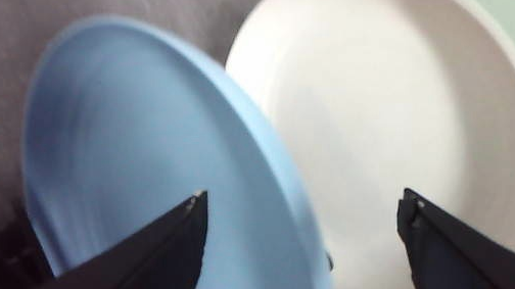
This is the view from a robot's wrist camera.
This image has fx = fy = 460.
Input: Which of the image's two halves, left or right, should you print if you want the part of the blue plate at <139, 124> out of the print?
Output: right
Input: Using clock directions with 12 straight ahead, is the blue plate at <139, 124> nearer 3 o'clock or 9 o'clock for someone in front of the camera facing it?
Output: 3 o'clock
